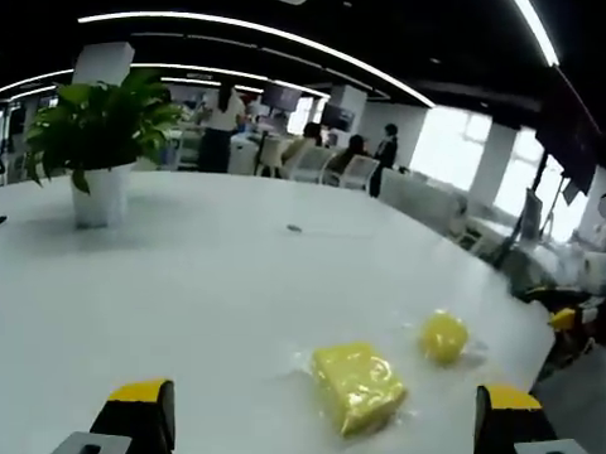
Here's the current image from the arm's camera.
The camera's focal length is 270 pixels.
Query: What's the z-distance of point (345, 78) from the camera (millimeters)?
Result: 5250mm.
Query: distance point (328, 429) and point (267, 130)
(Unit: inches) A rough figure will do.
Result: 133in.
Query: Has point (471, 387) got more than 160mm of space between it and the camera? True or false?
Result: True.
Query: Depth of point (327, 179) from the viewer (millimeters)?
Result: 3265mm.
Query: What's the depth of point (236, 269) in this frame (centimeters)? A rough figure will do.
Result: 42cm.
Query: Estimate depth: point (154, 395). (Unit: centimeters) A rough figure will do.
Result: 7cm.
